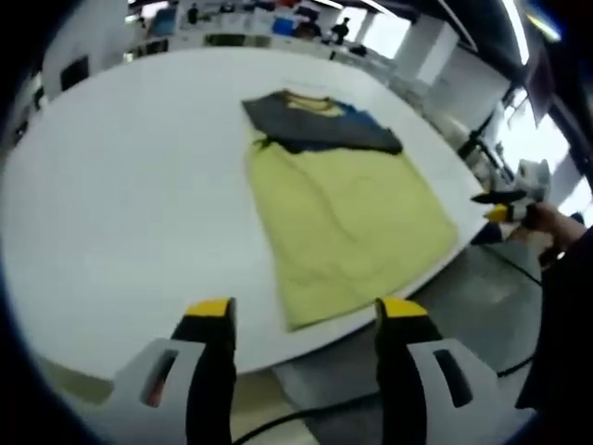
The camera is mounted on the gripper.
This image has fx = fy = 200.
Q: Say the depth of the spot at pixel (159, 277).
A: 14.0 cm or so.
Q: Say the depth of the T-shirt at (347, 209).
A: 25.0 cm or so.
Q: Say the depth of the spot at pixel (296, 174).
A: 25.4 cm or so.
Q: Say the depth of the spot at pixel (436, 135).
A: 66.3 cm or so.
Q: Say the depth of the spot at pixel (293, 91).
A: 43.3 cm or so.
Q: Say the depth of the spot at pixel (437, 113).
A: 357.6 cm or so.
